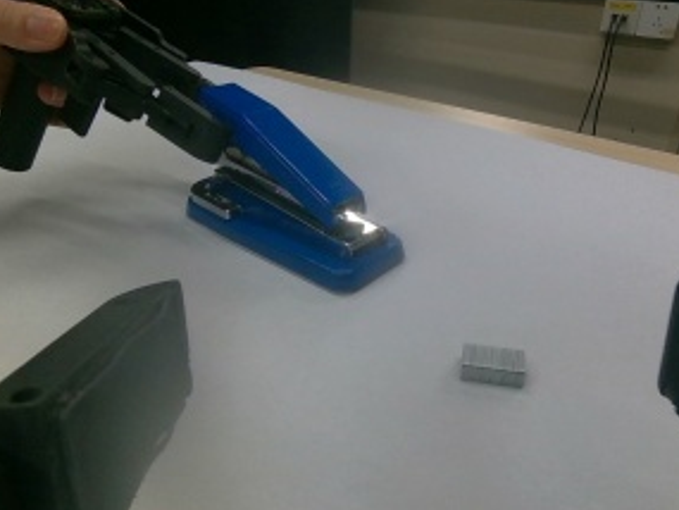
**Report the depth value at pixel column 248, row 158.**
around 28.8cm

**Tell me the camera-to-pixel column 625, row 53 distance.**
around 124.7cm

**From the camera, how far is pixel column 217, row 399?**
around 19.3cm

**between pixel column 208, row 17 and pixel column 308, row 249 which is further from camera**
pixel column 208, row 17

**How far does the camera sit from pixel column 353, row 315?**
around 23.0cm

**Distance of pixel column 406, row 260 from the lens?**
around 26.5cm

